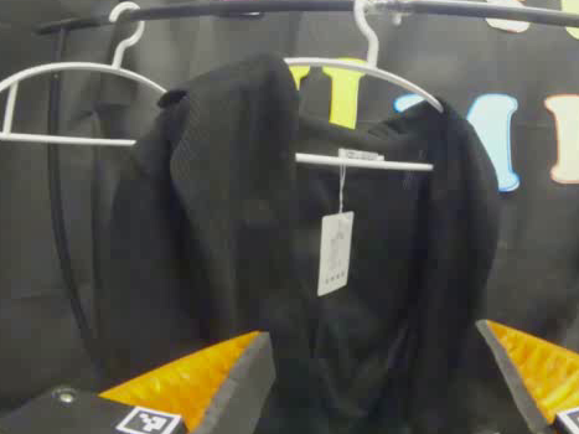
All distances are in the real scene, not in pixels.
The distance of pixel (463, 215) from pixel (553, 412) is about 34.7 centimeters.
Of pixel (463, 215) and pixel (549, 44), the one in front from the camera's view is pixel (463, 215).
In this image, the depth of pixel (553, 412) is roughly 7.7 centimeters.
